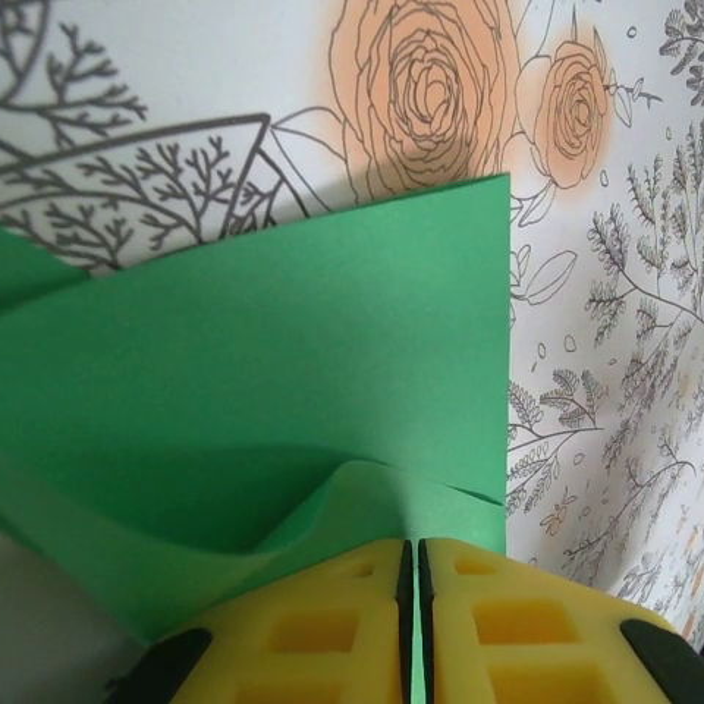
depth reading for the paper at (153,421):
60 millimeters
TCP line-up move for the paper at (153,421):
left 28 millimeters; up 39 millimeters
